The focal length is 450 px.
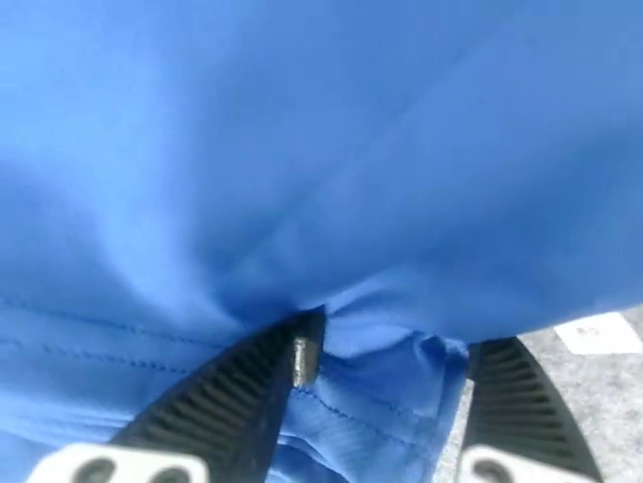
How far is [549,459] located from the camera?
7.8 cm

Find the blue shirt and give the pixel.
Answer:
[302,151]

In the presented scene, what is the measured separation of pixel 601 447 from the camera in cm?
13.6

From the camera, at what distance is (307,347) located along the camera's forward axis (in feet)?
0.38

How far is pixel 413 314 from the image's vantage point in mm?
113

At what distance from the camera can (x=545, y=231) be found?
101 millimetres

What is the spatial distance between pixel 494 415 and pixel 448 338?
29mm

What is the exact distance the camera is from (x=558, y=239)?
0.334ft

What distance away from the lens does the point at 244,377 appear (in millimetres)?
98

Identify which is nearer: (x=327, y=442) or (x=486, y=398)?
(x=486, y=398)

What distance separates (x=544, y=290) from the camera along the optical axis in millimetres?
107

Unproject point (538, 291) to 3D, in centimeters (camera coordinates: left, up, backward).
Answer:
(-4.9, -1.2, -10.7)

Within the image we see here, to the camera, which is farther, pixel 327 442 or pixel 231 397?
pixel 327 442

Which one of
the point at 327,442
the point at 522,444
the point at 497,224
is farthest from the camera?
the point at 327,442

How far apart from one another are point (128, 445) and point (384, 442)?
69 millimetres

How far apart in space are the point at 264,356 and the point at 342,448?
3.9 cm

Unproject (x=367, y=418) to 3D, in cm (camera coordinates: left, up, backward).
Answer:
(-1.0, -4.8, -12.3)

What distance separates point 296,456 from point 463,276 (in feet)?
0.23
